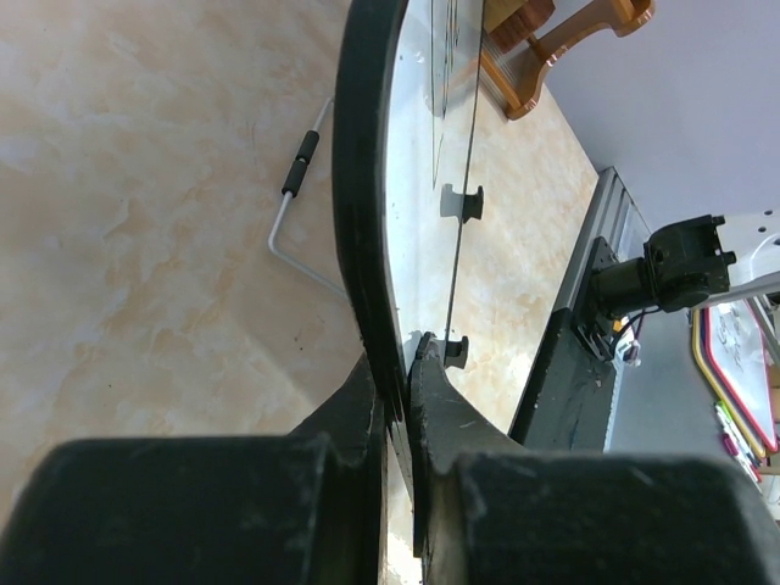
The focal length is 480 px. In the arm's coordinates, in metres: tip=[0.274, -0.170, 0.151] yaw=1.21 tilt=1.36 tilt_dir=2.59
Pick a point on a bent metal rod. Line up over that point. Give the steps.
Bent metal rod: at (295, 176)
Where the gripper would land: (226, 414)
Gap right in the image ≈ 0.021 m
Gap up in the image ≈ 0.160 m
Image right, in the arm's axes = (cos(yaw), sin(yaw)) = (cos(1.21), sin(1.21)) = (0.353, 0.936)
Image up, in the arm's axes = (-sin(yaw), cos(yaw)) = (-0.936, 0.353)
Move = gap right × image right + gap up × image up = 0.021 × (0.353, 0.936) + 0.160 × (-0.936, 0.353) = (-0.142, 0.076) m
Goal = tip + move = (0.274, -0.170) + (-0.142, 0.076) = (0.132, -0.094) m
Distance to move = √((-0.142)² + 0.076²) = 0.161 m
Already lined up (within 0.02 m)? 0.161 ≥ 0.02, so no
